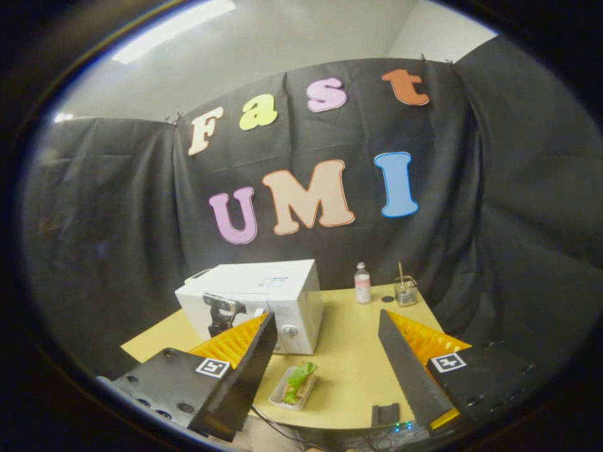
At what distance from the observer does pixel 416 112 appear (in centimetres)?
64.8

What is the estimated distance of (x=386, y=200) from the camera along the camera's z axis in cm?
76.8

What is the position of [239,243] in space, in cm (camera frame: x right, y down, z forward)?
(-31.6, 10.1, 99.6)

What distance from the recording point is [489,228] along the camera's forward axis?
569 millimetres

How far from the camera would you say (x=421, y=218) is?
0.734 metres

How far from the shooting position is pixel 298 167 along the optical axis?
0.847m

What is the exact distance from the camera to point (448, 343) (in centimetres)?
7.2

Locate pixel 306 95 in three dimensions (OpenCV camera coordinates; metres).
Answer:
(0.001, -0.715, 0.791)

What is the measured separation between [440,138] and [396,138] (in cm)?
20.6

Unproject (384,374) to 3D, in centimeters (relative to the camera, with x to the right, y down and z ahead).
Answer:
(18.8, 41.7, 33.6)

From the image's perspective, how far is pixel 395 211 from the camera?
0.766 meters

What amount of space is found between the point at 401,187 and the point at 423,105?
47.7 centimetres

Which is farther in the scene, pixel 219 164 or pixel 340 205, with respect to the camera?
pixel 219 164

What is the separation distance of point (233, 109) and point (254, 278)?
3.270 ft

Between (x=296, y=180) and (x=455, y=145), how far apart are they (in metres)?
0.719

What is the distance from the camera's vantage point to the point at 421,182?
71.1cm

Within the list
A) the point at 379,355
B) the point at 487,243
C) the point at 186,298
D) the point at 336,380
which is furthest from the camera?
the point at 487,243

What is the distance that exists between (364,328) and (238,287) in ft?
1.406

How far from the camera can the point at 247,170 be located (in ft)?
3.012

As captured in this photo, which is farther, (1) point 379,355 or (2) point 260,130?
(2) point 260,130

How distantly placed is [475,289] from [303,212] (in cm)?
95.2

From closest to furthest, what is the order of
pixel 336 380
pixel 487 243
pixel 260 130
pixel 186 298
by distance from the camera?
1. pixel 336 380
2. pixel 186 298
3. pixel 487 243
4. pixel 260 130
